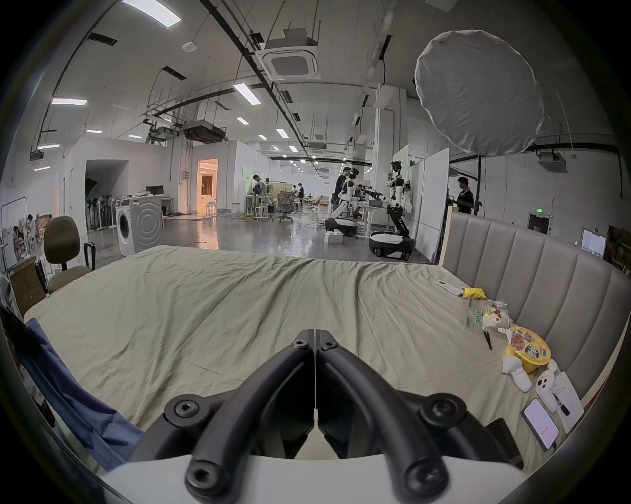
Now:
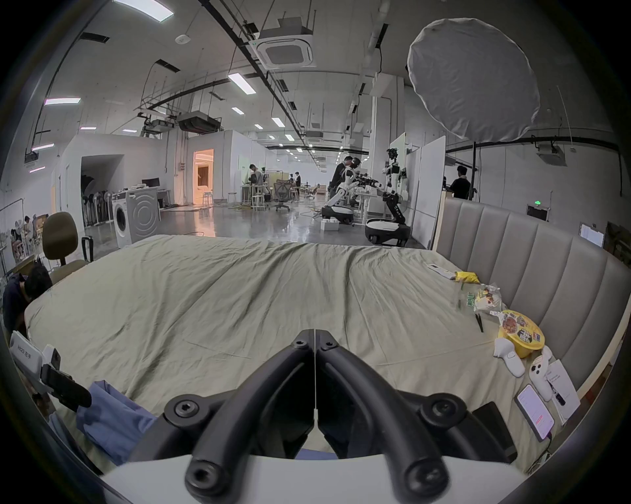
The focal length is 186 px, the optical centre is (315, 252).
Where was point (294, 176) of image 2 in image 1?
[297, 187]
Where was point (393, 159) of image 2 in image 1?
[397, 172]
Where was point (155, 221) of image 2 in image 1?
[158, 230]
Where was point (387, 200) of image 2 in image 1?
[391, 213]
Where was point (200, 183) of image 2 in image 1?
[204, 192]
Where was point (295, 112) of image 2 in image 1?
[299, 124]
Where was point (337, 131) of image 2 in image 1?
[340, 142]
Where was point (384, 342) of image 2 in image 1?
[397, 364]
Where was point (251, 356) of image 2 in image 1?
hidden
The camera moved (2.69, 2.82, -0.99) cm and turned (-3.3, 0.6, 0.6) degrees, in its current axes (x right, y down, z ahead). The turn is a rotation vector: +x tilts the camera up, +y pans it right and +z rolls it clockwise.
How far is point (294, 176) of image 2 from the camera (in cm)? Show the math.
Same point in image 1: (297, 187)
Lens distortion: small
Without the rotation = (297, 187) rotated by (3.3, -0.6, -0.6) degrees = (294, 175)
Shift in y = 175 - 176 = -1 px, too small to triangulate
Depth ≈ 677.0 cm
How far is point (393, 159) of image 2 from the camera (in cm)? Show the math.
Same point in image 1: (397, 172)
Lens distortion: too large to triangulate
Depth ≈ 250.4 cm
